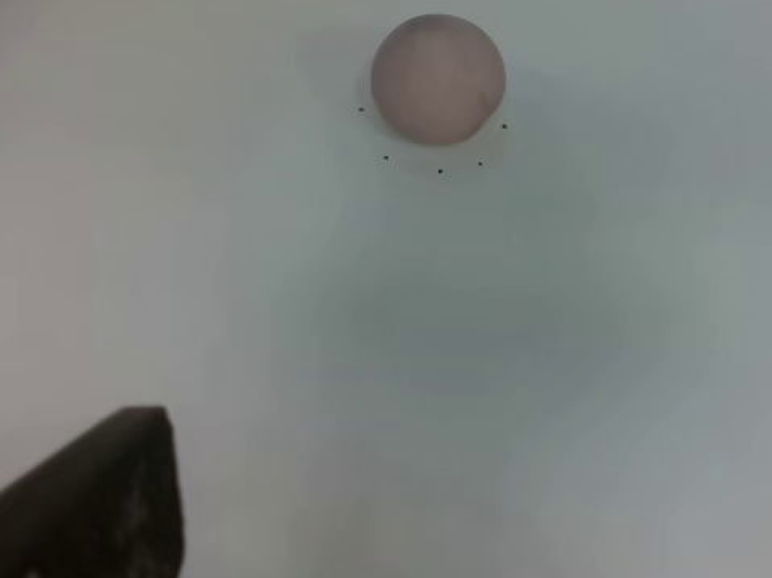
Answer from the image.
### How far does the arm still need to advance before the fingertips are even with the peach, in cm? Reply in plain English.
That'd be 36.2 centimeters.

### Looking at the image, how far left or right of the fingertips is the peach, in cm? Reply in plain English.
Estimate: 2.3 centimeters left.

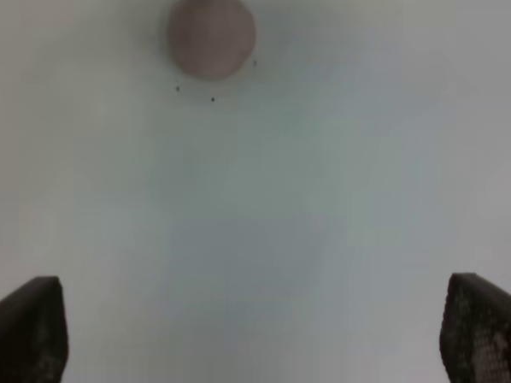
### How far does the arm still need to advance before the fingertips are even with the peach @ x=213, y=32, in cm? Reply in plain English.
That'd be 28.3 centimeters.

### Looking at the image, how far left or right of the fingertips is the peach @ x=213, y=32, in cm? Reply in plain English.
Estimate: 1.2 centimeters left.

